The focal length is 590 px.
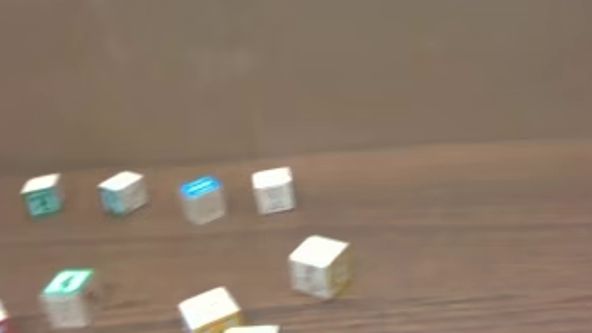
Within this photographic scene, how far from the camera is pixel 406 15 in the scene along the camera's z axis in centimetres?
56.7

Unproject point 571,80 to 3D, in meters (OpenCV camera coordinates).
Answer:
(0.265, -0.083, 0.567)

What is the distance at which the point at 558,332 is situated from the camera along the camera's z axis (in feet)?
1.144

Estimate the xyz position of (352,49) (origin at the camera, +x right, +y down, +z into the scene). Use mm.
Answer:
(56, -117, 591)

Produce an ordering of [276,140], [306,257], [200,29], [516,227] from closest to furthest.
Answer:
[306,257]
[516,227]
[200,29]
[276,140]

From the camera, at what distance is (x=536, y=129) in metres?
0.594

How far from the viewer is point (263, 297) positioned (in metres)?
0.421

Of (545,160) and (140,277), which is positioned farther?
(545,160)

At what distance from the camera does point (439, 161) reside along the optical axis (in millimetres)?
580

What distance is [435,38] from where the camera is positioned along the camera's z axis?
0.573 meters

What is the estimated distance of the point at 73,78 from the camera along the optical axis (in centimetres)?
65.8

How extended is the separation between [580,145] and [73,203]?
515mm

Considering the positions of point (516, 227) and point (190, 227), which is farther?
point (190, 227)

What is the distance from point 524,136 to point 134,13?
1.382 feet

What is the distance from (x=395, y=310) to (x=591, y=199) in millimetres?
207

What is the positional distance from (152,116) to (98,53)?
0.293ft

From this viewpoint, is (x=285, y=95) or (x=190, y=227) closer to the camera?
(x=190, y=227)

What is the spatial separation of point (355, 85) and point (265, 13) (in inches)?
4.62

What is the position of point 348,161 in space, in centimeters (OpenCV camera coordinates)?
(5.4, -0.5, 61.1)

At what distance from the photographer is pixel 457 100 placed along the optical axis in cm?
59.5

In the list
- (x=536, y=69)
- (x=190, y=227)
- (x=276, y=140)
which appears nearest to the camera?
(x=190, y=227)

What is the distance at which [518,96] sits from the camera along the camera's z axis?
582 millimetres

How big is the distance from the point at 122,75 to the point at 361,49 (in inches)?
10.36
